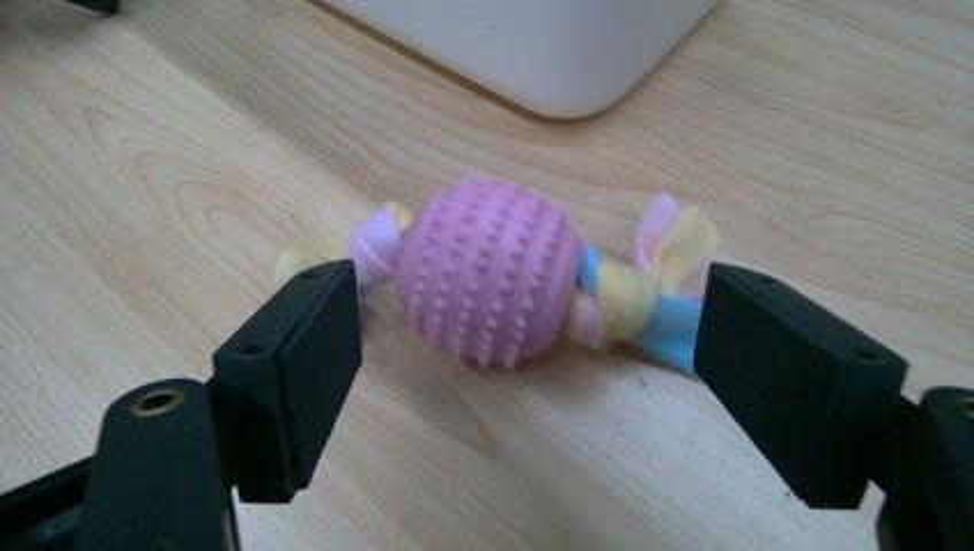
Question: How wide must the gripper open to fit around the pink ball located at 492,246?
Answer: About 4.7 centimetres across.

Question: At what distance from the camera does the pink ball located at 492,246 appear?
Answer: 12.7 centimetres, roughly.

